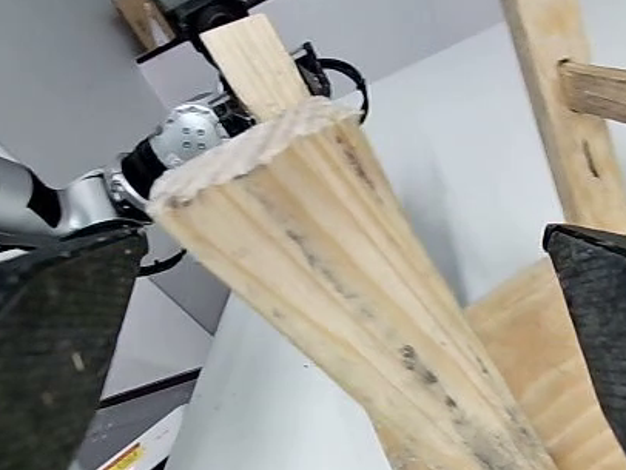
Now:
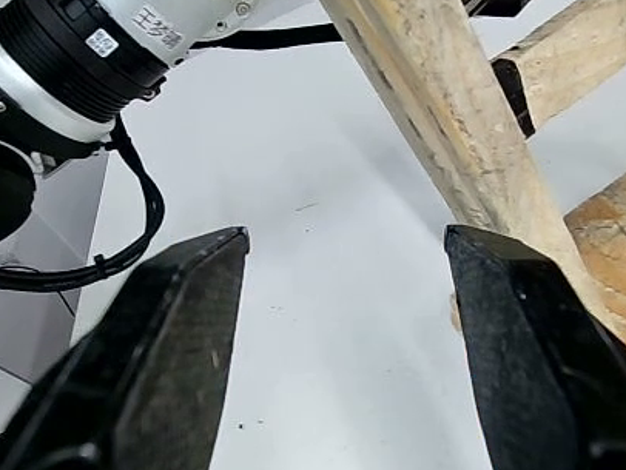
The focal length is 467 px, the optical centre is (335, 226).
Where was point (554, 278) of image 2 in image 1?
on the gripper
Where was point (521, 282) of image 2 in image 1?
on the gripper
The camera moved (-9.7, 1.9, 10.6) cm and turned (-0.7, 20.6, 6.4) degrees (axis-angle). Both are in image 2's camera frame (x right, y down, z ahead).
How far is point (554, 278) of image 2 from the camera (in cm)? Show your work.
Same point in image 1: it moves with the camera, so can't triangulate
Estimated depth ≈ 7.0 cm
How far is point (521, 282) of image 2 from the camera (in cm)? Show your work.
Same point in image 1: it moves with the camera, so can't triangulate
Estimated depth ≈ 6.9 cm
